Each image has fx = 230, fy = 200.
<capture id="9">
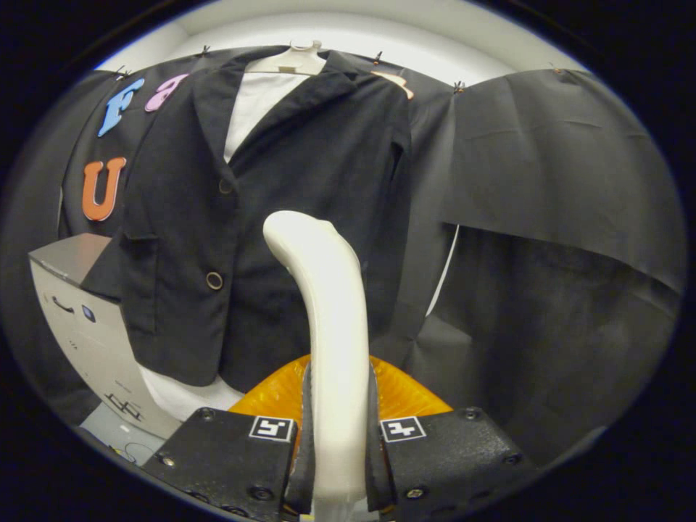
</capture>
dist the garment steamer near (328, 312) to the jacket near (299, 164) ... 8.7 inches
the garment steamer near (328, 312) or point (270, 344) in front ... The garment steamer near (328, 312)
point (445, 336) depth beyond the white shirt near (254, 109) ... 20.5 inches
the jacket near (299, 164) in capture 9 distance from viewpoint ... 10.1 inches
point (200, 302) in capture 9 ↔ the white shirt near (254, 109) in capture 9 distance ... 12.1 inches
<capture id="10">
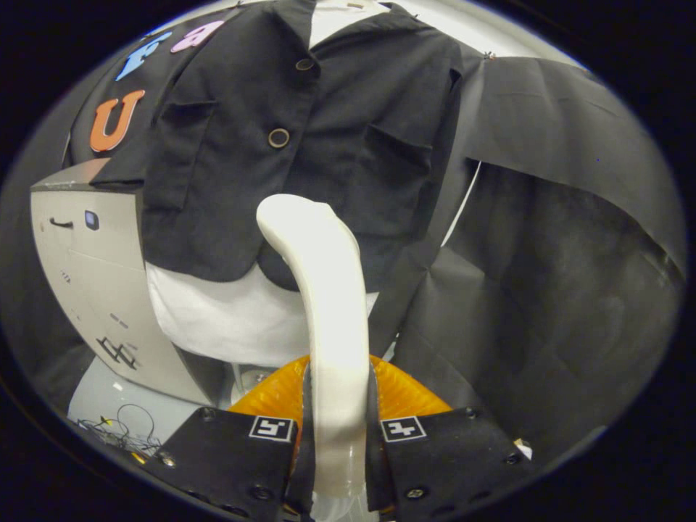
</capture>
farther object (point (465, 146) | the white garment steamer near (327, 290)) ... Point (465, 146)
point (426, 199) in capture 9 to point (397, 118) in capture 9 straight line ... 21.7 inches
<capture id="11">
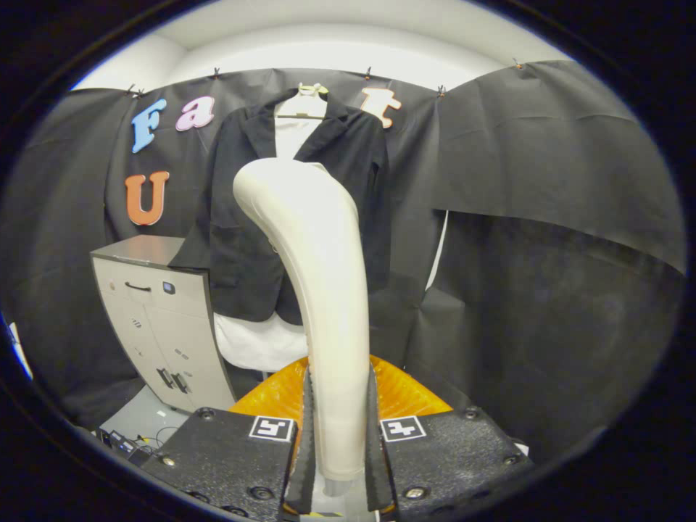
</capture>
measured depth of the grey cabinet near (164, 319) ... 20.7 inches
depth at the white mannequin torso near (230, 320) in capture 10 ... 11.3 inches
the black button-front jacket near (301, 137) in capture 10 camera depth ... 8.5 inches
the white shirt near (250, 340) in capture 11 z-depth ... 20.0 inches
